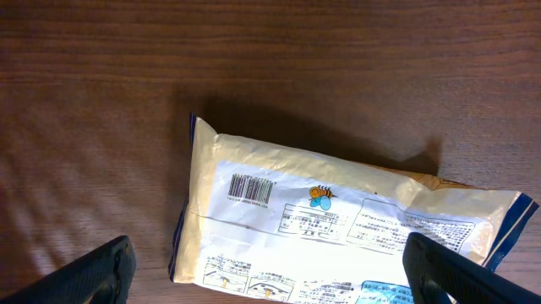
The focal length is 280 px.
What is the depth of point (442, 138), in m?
0.197
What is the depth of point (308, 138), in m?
0.193
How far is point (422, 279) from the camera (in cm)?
8.5
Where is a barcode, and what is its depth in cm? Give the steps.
Location: (250, 188)
Edge pixels: (231, 184), (270, 192)
Span in the image = sqrt((270 - 231)^2 + (192 - 184)^2) = 40 px
True span: about 2.4 cm
Distance = focal length * true span / span in the image = 280 * 2.4 / 40 = 16.8 cm
